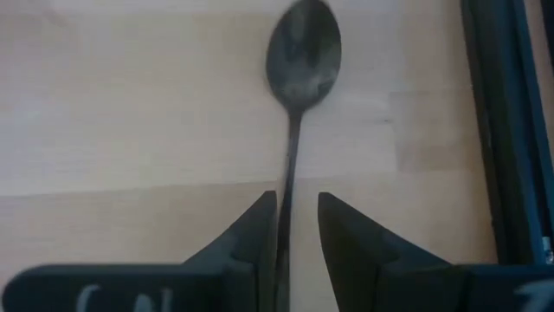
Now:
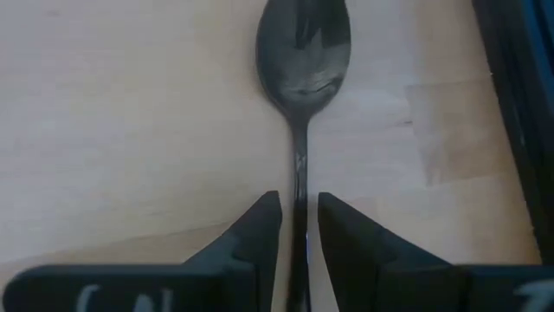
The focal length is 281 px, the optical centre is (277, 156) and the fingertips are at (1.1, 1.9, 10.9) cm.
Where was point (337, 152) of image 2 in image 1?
[327, 140]
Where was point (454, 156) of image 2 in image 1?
[425, 152]
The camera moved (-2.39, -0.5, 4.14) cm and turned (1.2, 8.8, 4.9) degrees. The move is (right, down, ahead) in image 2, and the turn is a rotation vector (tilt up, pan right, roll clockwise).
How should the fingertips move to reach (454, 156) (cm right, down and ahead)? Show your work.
In image 1: (425, 152)
Lens distortion: small
With the camera's turn undone = (425, 152) rotated by (-1.2, -8.8, -4.9) degrees = (373, 148)
Shift in x = 373 - 454 = -81 px
Pixels from centre = 373 - 277 = 96 px
Depth = (focal length × move right - pixels from centre × move ahead) / shift = (281 × (-2.39) - 96 × 4.14) / (-81) = (-671.59 - 397.44) / (-81) = -1069.03 / (-81) = 13.2 cm
Right of the camera = (x - centre x) × depth / focal length = (454 - 277) × 13.2 / 281 = 8.3 cm
Down from the camera = (y - centre y) × depth / focal length = (156 - 156) × 13.2 / 281 = 0.0 cm
From the fingertips = (right, down, depth) - fingertips = (8.3, 0.0, 13.2) - (1.1, 1.9, 10.9) = (7.2, -1.9, 2.3) cm
Between the fingers? no
